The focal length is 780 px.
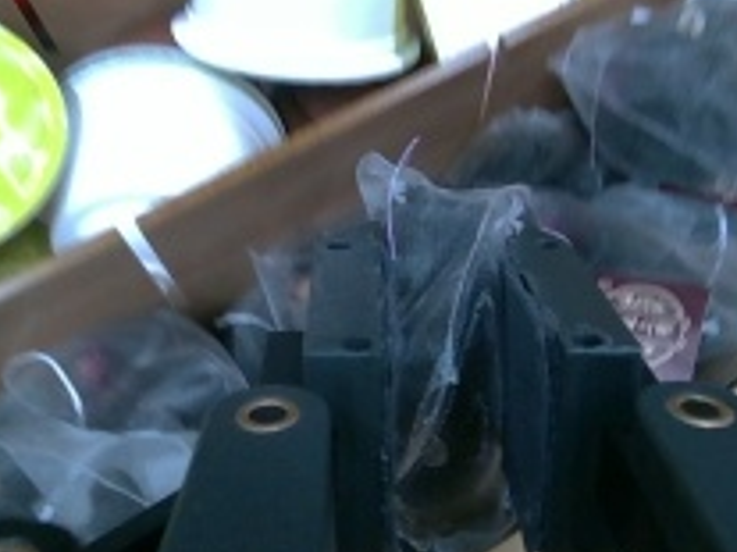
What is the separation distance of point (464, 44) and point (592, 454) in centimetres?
9.0

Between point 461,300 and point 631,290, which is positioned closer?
point 461,300

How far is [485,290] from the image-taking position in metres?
0.097

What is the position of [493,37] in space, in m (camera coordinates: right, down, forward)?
(0.022, -0.041, 0.131)

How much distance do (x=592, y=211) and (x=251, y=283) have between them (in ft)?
0.210

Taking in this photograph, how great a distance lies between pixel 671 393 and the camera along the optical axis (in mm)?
72

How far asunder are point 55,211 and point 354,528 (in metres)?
0.090

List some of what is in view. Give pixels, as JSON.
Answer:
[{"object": "clear mesh tea bag", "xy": [439, 272]}]

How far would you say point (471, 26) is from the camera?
0.145m

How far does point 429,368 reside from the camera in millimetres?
94

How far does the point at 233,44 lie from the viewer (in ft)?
0.481

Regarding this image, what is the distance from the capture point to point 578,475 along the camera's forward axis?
7.8 centimetres

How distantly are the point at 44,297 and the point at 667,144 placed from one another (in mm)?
106

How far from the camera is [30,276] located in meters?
0.118

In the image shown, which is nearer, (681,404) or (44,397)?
(681,404)

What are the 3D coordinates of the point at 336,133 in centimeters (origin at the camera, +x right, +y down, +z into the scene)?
(-0.5, -2.4, 12.7)

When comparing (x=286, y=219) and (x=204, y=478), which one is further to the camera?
(x=286, y=219)

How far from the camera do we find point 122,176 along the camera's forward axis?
13.9 cm
